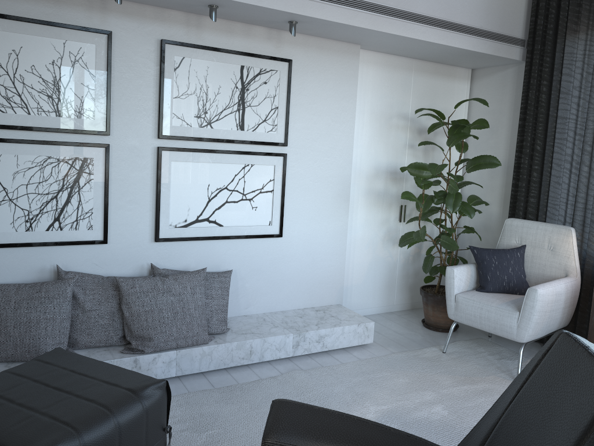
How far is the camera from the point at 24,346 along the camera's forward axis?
2.32 metres

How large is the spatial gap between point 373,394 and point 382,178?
64.2 inches

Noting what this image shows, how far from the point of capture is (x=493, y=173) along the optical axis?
3856mm

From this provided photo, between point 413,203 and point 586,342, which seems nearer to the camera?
point 586,342

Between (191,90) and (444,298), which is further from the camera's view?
(444,298)

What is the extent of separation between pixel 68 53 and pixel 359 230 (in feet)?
7.08

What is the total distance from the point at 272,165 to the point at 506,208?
181 cm

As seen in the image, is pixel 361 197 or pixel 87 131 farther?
pixel 361 197

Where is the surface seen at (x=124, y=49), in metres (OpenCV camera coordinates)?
(-0.89, -0.79, 2.65)

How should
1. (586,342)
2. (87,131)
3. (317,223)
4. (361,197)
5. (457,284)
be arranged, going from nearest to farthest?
1. (586,342)
2. (87,131)
3. (457,284)
4. (317,223)
5. (361,197)

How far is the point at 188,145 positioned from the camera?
9.42ft

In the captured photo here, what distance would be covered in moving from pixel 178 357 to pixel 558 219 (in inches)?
96.1

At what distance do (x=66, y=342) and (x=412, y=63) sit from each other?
2.86 m

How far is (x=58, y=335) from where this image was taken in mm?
2390

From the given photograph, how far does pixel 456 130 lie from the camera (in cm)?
338

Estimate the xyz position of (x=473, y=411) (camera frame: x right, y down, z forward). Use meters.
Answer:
(0.83, 0.99, 2.43)

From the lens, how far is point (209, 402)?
2.37 meters

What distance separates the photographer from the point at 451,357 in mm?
3083

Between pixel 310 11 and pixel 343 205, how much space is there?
128 cm

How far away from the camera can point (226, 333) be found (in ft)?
9.34

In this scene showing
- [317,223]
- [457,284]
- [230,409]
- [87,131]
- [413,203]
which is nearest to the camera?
[230,409]

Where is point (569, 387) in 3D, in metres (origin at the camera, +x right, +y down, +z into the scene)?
(0.54, 0.37, 1.03)

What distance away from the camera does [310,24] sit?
2.89 meters
